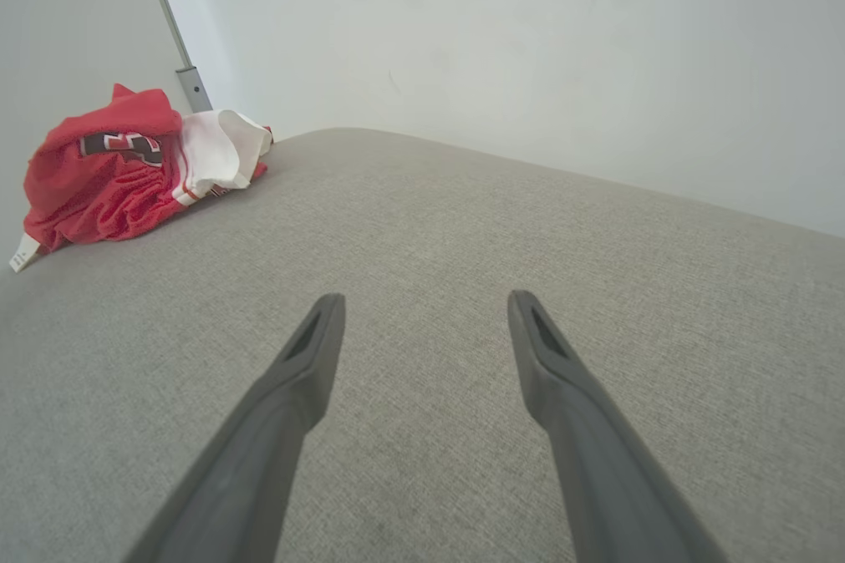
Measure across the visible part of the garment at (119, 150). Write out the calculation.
Physical span ≈ 10.7 cm
Edge pixels: (100, 108), (154, 228)
Apparent span = √((154 - 100)² + (228 - 108)²) = 132 px
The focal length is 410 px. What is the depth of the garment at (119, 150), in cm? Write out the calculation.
Distance = focal length · physical span / apparent span = 410 · 10.7 / 132 = 33.2 cm
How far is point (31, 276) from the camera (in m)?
0.330
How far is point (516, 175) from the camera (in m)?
0.357
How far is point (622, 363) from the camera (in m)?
0.186
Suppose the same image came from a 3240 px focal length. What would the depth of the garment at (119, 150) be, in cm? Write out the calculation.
Distance = focal length · physical span / apparent span = 3240 · 10.7 / 132 = 262.6 cm
